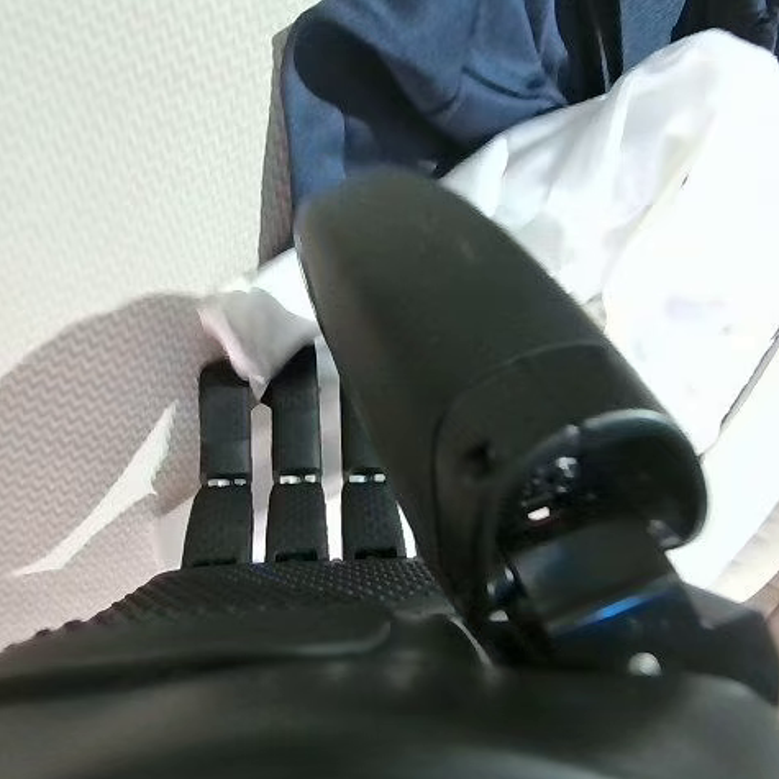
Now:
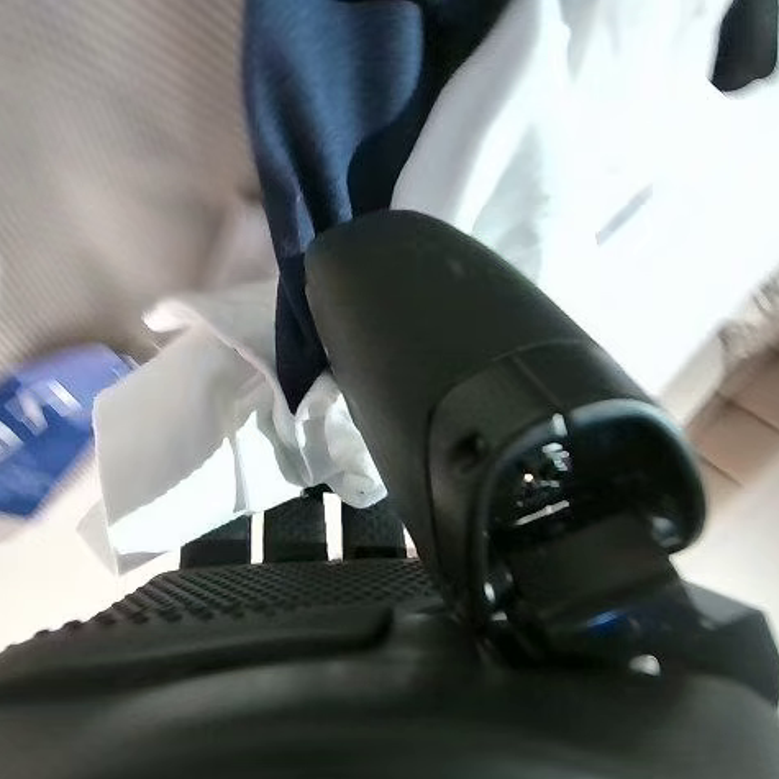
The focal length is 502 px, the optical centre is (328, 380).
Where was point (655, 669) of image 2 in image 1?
on the gripper
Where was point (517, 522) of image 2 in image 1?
on the gripper
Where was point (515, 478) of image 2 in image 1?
on the gripper
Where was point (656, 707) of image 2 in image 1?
on the gripper
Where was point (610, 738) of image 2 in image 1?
on the gripper
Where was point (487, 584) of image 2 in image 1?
on the gripper
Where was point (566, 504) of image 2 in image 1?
on the gripper
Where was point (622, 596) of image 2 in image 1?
on the gripper
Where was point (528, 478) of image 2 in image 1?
on the gripper
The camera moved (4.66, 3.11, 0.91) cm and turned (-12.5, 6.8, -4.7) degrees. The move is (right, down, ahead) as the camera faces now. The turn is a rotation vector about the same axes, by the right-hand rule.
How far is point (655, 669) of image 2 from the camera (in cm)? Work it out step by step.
In image 1: it moves with the camera, so can't triangulate
Depth ≈ 4.7 cm
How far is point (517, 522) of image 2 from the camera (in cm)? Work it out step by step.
In image 1: it moves with the camera, so can't triangulate
Depth ≈ 5.3 cm
